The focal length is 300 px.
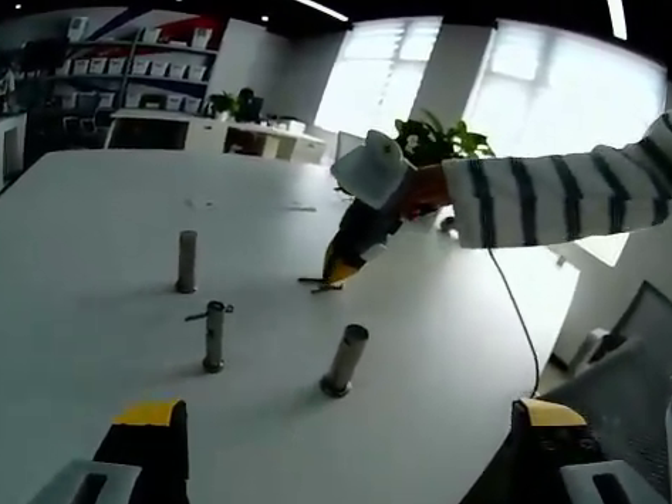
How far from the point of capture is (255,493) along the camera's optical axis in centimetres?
13.6

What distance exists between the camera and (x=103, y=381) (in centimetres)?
16.3

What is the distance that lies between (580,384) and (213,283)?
44.0cm

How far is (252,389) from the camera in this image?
0.214 meters

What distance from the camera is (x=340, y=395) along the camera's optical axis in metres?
0.234

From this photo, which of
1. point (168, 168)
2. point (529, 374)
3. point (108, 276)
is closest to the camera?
point (108, 276)

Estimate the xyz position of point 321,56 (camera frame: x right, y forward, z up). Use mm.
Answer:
(-247, 4116, 3183)

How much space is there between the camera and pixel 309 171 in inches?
45.63

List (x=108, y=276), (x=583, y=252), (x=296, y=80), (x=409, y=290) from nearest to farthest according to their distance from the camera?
(x=108, y=276) < (x=409, y=290) < (x=583, y=252) < (x=296, y=80)

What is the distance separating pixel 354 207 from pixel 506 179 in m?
0.189

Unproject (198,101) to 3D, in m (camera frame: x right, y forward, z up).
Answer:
(-2.298, 4.196, 2.550)

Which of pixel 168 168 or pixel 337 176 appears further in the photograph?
pixel 168 168

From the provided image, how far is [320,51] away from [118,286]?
5102 millimetres

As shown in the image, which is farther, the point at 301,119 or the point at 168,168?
the point at 301,119

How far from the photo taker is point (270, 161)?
115.2 centimetres

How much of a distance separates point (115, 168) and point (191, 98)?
4.604 metres

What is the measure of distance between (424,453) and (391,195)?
0.826ft

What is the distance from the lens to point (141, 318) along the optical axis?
0.778 ft

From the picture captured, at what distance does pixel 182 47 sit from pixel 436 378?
5415mm

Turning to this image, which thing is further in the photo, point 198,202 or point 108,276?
point 198,202

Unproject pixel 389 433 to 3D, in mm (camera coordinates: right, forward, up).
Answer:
(44, 209, -147)

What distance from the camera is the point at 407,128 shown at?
898 millimetres

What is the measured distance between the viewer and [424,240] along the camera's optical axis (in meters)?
0.752
